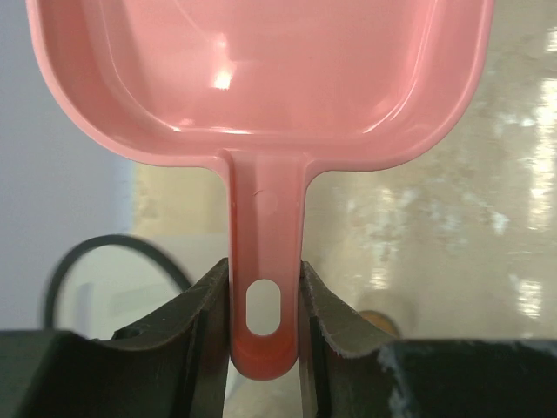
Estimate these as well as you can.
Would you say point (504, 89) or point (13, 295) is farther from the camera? point (13, 295)
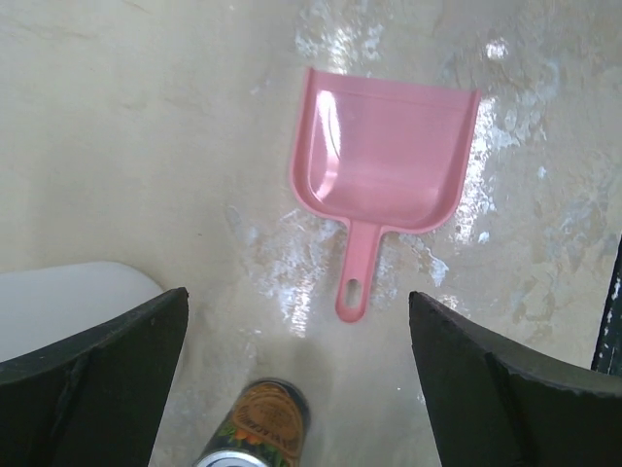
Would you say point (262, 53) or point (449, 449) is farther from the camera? point (262, 53)
